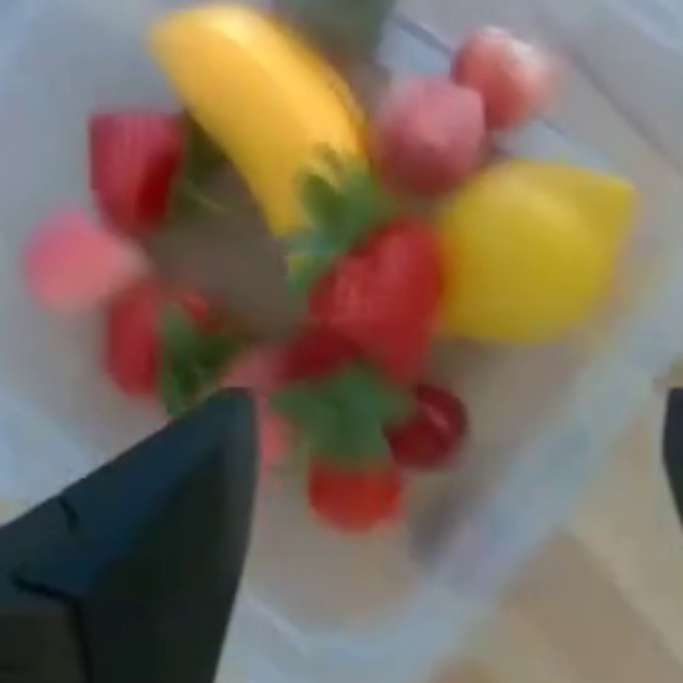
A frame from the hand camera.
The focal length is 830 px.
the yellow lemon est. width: 43 mm
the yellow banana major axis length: 53 mm
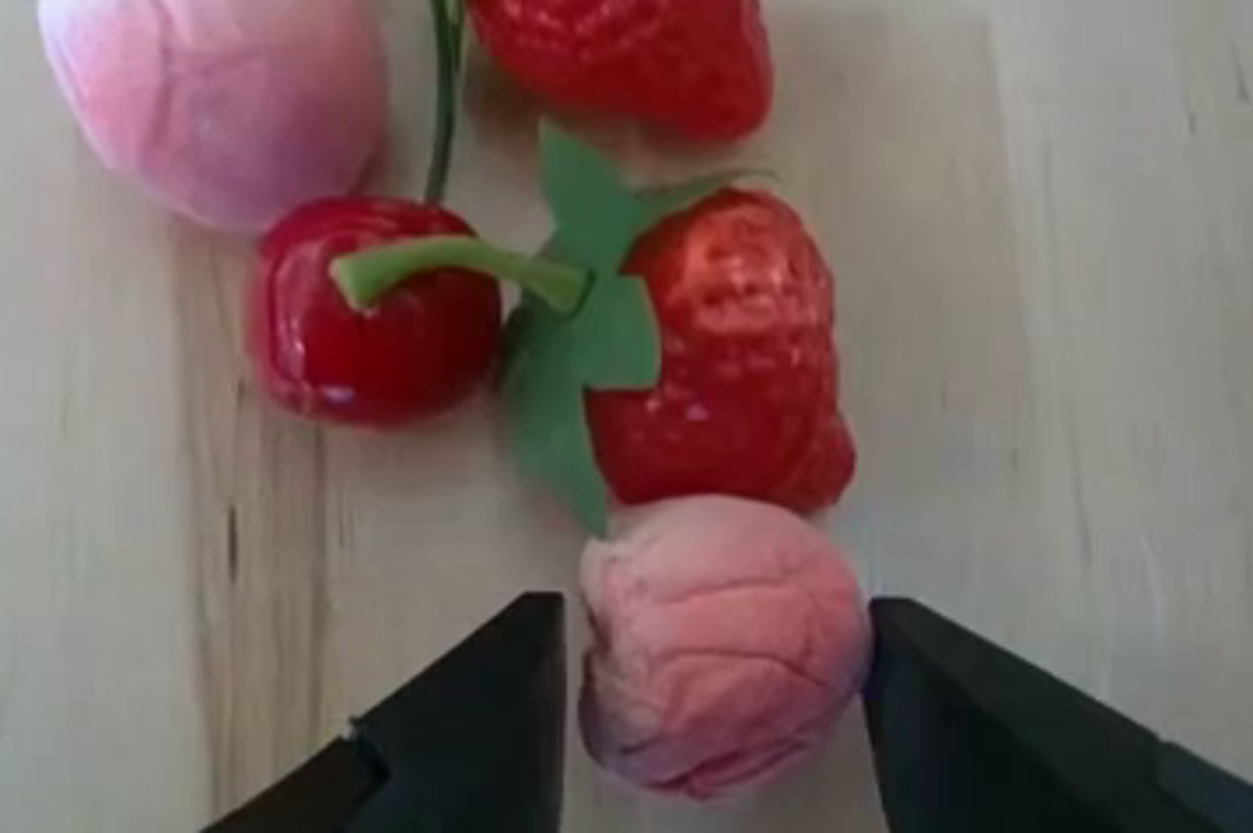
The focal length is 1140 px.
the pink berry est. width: 25 mm
